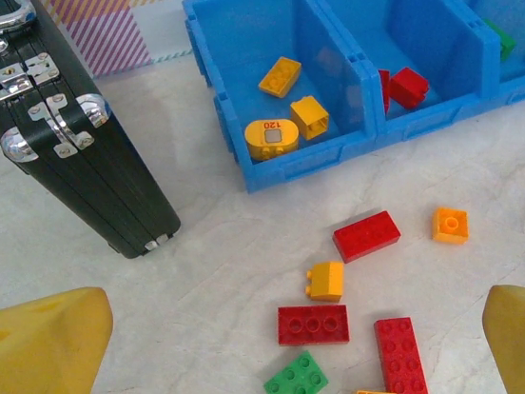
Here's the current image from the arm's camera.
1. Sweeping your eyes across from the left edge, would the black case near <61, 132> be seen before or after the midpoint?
Before.
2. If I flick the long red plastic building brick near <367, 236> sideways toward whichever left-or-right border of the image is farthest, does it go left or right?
Left.
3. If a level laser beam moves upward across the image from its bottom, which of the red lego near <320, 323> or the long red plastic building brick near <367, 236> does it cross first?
The red lego.
